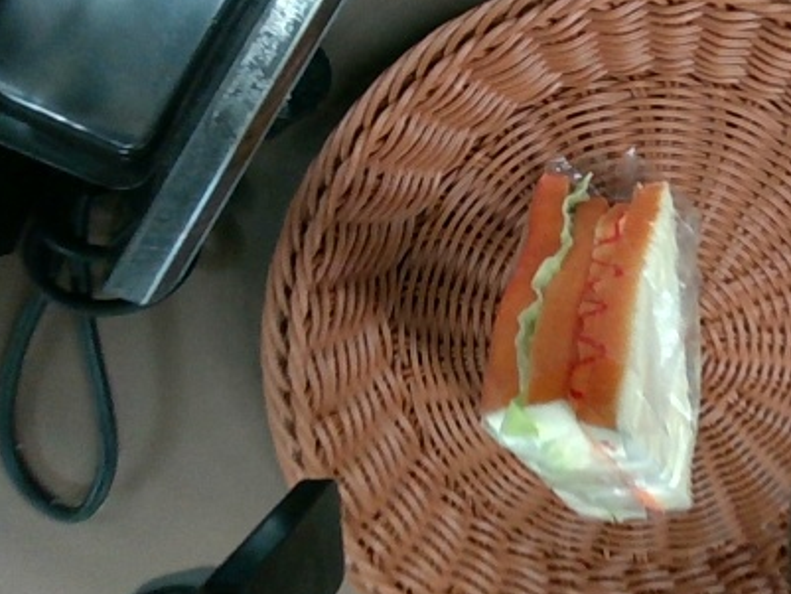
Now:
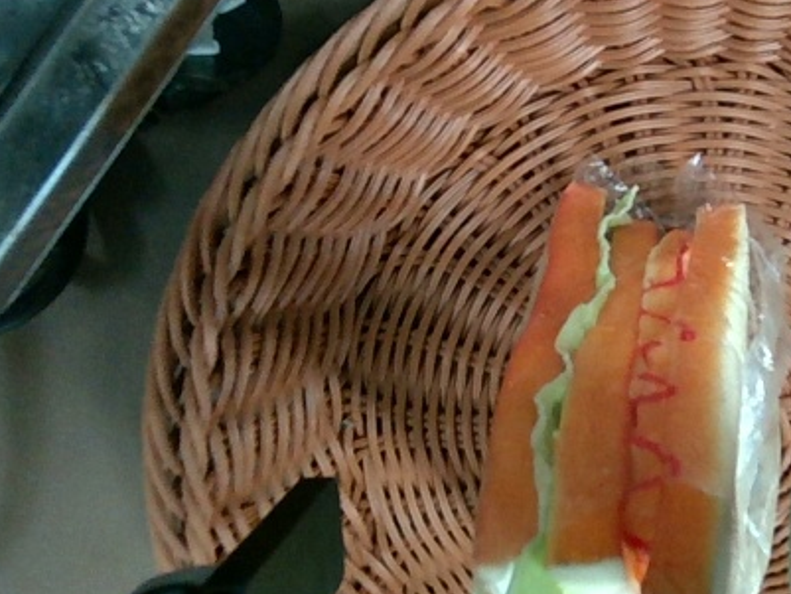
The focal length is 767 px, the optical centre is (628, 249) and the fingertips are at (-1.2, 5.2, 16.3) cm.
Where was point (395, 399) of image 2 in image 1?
[430, 338]
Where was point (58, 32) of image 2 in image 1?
[201, 105]
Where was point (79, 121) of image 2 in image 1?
[219, 159]
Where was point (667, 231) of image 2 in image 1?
[612, 205]
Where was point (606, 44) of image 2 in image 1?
[563, 71]
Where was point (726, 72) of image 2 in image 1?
[656, 82]
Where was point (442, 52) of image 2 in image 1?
[446, 90]
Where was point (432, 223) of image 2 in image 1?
[448, 208]
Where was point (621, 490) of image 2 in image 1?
[569, 366]
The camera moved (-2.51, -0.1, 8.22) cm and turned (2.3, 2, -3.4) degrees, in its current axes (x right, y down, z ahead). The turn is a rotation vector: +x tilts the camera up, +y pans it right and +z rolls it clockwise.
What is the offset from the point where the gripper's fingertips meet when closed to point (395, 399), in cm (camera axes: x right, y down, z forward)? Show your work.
Same point in image 1: (430, 338)
Lens distortion: small
Without the rotation = (430, 338) rotated by (-2.3, -2, 3.4) degrees = (394, 357)
Parallax in y = 357 - 399 = -42 px
Pixels from centre = 357 - 249 = 108 px
Depth = (focal length * move down - pixels from centre * move ahead) / parallax = (767 * (-0.1) - 108 * 8.22) / (-42) = (-76.7 - 887.76) / (-42) = -964.46 / (-42) = 23.0 cm
Right of the camera = (x - centre x) * depth / focal length = (395 - 628) * 23.0 / 767 = -7.0 cm
Down from the camera = (y - centre y) * depth / focal length = (399 - 249) * 23.0 / 767 = 4.5 cm
From the fingertips = (right, down, depth) - fingertips = (-7.0, 4.5, 23.0) - (-1.2, 5.2, 16.3) = (-5.8, -0.7, 6.7) cm
Between the fingers? no
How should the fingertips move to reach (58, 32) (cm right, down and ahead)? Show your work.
Same point in image 1: (201, 105)
Lens distortion: small
Without the rotation = (201, 105) rotated by (-2.3, -2, 3.4) degrees = (177, 108)
Parallax in x = 177 - 58 = 119 px
Pixels from centre = 177 - 628 = -451 px
Depth = (focal length * move right - pixels from centre * move ahead) / parallax = (767 * (-2.51) - (-451) * 8.22) / 119 = (-1925.17 - (-3707.22)) / 119 = 1782.05 / 119 = 15.0 cm
Right of the camera ~ -11.3 cm
Down from the camera ~ -4.3 cm
From the fingertips = (right, down, depth) - fingertips = (-11.3, -4.3, 15.0) - (-1.2, 5.2, 16.3) = (-10.1, -9.5, -1.3) cm
Between the fingers? no
